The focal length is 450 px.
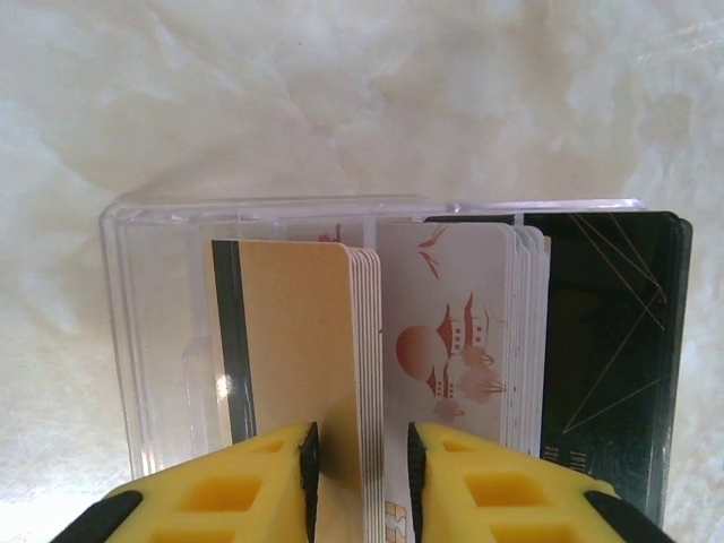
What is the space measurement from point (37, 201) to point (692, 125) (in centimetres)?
26.1

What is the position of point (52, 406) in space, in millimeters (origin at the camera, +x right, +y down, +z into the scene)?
(-80, 34, 114)

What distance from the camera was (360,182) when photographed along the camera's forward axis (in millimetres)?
141

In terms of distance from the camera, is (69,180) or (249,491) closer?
(249,491)

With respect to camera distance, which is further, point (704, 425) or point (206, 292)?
point (704, 425)

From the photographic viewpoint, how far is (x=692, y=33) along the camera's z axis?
7.78 inches

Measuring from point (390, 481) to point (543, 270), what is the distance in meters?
0.054

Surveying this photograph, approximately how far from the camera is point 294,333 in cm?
8.8

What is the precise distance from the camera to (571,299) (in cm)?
9.4

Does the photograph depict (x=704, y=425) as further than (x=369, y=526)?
Yes

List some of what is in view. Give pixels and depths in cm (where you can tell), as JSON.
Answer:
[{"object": "clear box", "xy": [125, 339]}, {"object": "tan credit cards", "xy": [298, 339], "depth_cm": 8.7}]

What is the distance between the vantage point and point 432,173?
151 millimetres

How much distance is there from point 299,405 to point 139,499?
0.034 m

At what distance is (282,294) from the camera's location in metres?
0.089

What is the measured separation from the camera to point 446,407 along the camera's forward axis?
0.296 ft

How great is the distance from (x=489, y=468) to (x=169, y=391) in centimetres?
9.3

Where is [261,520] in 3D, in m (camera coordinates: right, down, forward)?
(-0.013, 0.031, 0.057)

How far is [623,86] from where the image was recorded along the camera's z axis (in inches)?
7.26
